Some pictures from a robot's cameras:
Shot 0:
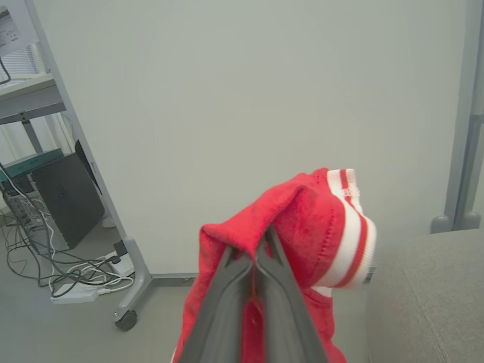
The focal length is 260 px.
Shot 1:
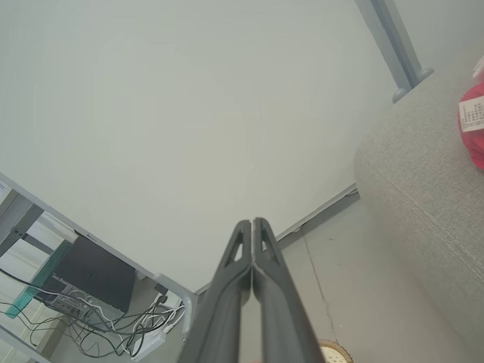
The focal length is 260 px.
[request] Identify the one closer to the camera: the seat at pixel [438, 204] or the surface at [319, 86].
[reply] The seat at pixel [438, 204].
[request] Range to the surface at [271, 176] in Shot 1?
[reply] 76.4 centimetres.
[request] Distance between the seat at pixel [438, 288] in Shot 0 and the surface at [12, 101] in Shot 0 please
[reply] 122.2 centimetres.
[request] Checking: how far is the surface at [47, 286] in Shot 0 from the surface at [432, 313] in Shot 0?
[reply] 141.4 centimetres.
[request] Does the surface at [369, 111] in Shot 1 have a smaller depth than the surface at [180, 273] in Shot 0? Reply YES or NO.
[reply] YES.
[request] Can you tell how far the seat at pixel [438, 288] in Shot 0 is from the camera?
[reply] 31.3 centimetres.
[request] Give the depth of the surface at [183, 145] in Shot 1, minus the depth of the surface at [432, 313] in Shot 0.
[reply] 42.2 centimetres.
